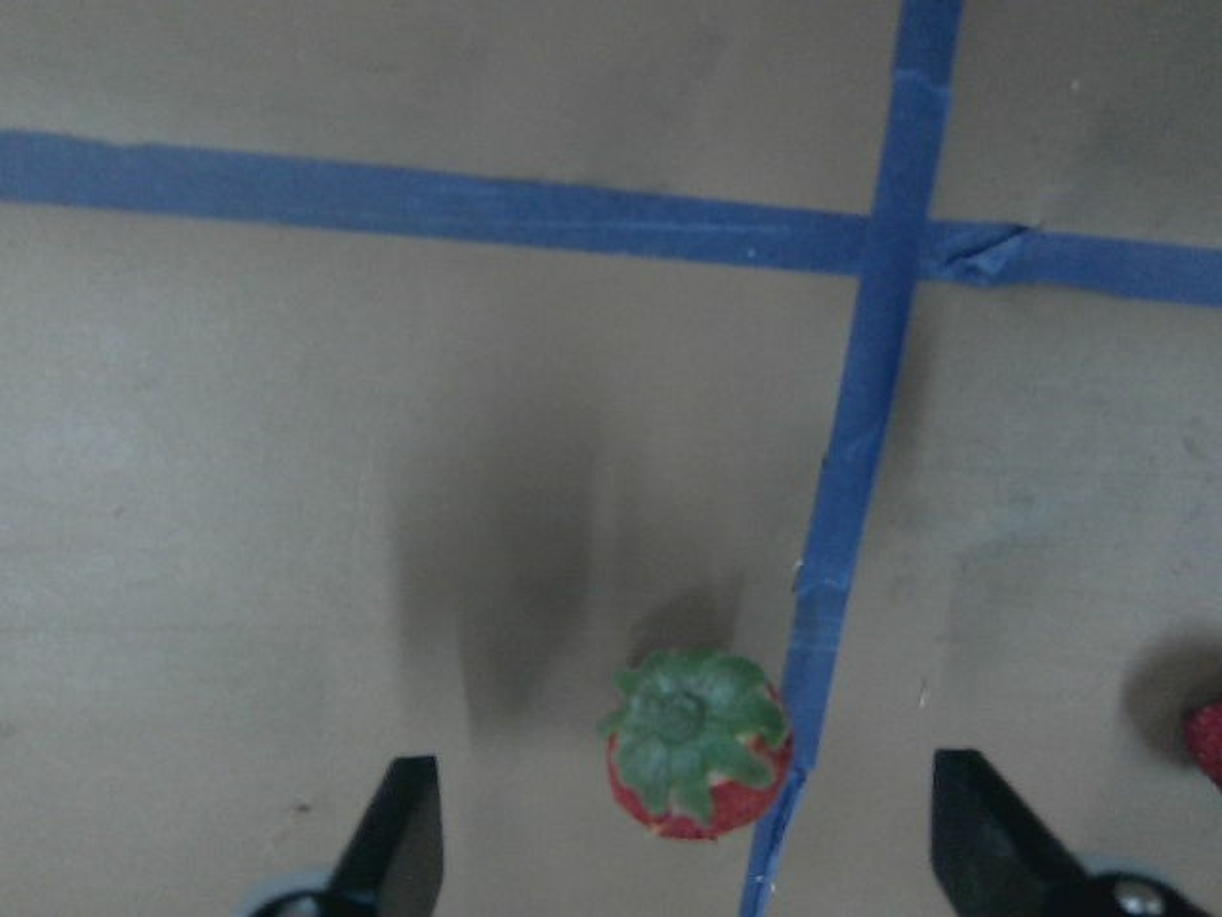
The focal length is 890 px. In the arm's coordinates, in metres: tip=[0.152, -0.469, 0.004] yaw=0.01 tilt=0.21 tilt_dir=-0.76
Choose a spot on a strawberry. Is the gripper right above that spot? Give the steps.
Strawberry: pixel (697, 736)
Going straight down, the gripper lands at: (681, 780)
Offset right in the image ≈ -0.001 m
Offset up in the image ≈ 0.017 m
Image right, in the arm's axes = (cos(yaw), sin(yaw)) = (cos(0.01), sin(0.01)) = (1.000, 0.010)
Image up, in the arm's axes = (-sin(yaw), cos(yaw)) = (-0.010, 1.000)
Move = offset right × image right + offset up × image up = -0.001 × (1.000, 0.010) + 0.017 × (-0.010, 1.000) = (-0.001, 0.017) m
Target = tip + move = (0.152, -0.469) + (-0.001, 0.017) = (0.151, -0.452) m
Distance to move = √((-0.001)² + 0.017²) = 0.017 m
Lined up (within 0.02 m)? 0.017 < 0.02, so yes
